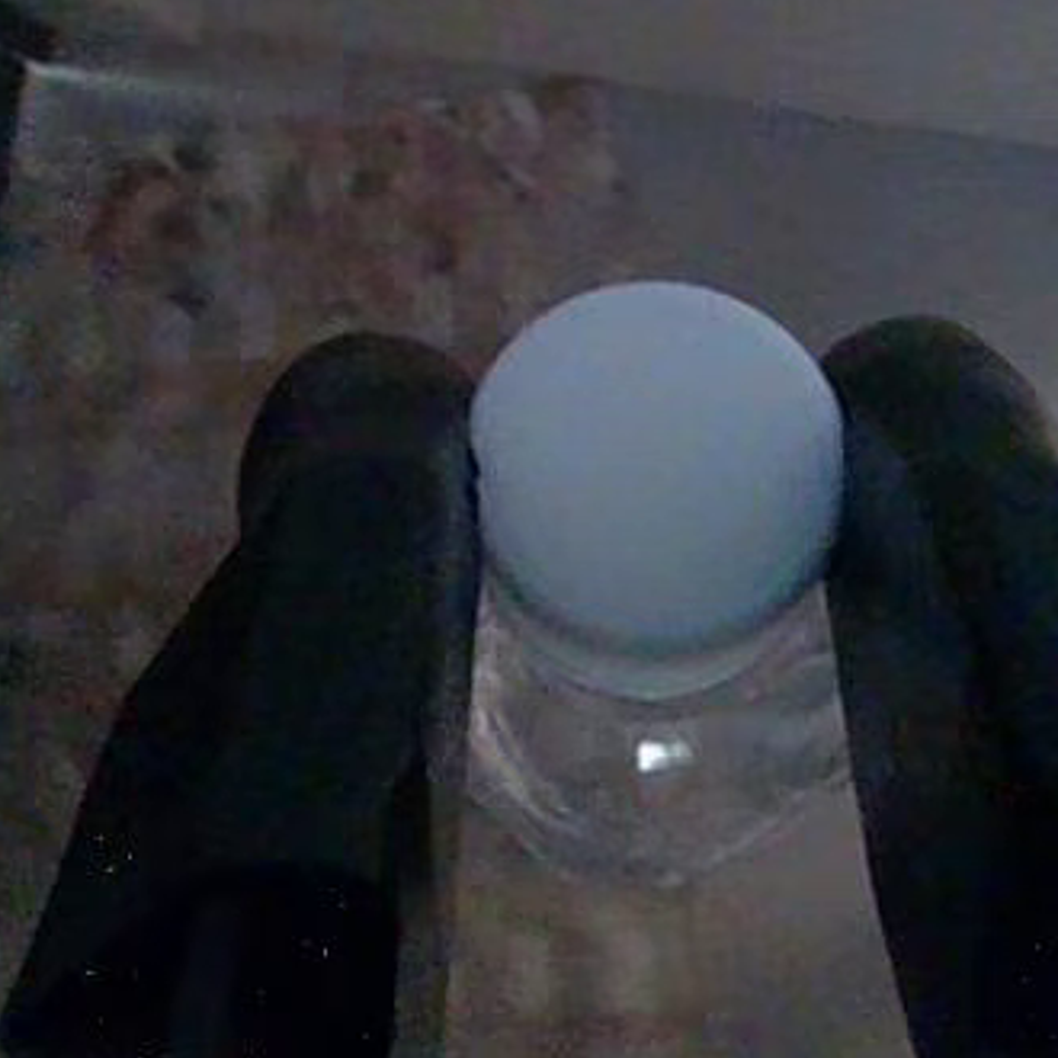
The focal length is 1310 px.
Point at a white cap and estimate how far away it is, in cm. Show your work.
Location: (652, 428)
Opposite edges: (639, 283), (687, 690)
Size in pixels = √((687 - 639)² + (690 - 283)²) = 410 px
Actual size ≈ 2.9 cm
Distance = focal length · actual size / size in pixels = 1310 · 2.9 / 410 = 9.3 cm
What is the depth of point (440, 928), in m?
0.065
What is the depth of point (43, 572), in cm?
68.4
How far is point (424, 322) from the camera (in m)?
0.667
